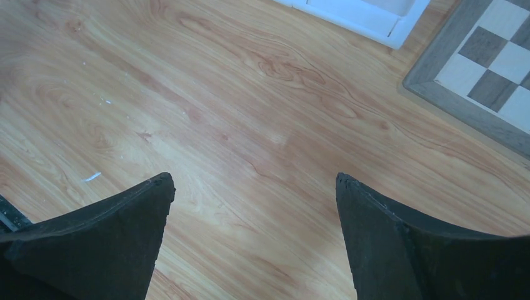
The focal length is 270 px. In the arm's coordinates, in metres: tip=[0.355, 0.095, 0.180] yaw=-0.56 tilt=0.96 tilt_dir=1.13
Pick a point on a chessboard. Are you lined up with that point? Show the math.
Chessboard: pixel (468, 75)
Spot straight below the gripper: (283, 173)
Gap right in the image ≈ 0.183 m
Gap up in the image ≈ 0.094 m
Image right, in the arm's axes = (cos(yaw), sin(yaw)) = (cos(-0.56), sin(-0.56)) = (0.847, -0.531)
Image up, in the arm's axes = (-sin(yaw), cos(yaw)) = (0.531, 0.847)
Move = gap right · image right + gap up · image up = 0.183 · (0.847, -0.531) + 0.094 · (0.531, 0.847) = (0.205, -0.018) m
Goal = tip + move = (0.355, 0.095) + (0.205, -0.018) = (0.560, 0.077) m
Distance to move = √(0.205² + (-0.018)²) = 0.206 m
Lined up (within 0.02 m)? 0.206 ≥ 0.02, so no
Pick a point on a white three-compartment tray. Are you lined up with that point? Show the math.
White three-compartment tray: pixel (381, 19)
Spot straight below the gripper: (283, 173)
Gap right in the image ≈ 0.103 m
Gap up in the image ≈ 0.150 m
Image right, in the arm's axes = (cos(yaw), sin(yaw)) = (cos(-0.56), sin(-0.56)) = (0.847, -0.531)
Image up, in the arm's axes = (-sin(yaw), cos(yaw)) = (0.531, 0.847)
Move = gap right · image right + gap up · image up = 0.103 · (0.847, -0.531) + 0.150 · (0.531, 0.847) = (0.167, 0.072) m
Goal = tip + move = (0.355, 0.095) + (0.167, 0.072) = (0.522, 0.167) m
Distance to move = √(0.167² + 0.072²) = 0.182 m
Lined up (within 0.02 m)? 0.182 ≥ 0.02, so no
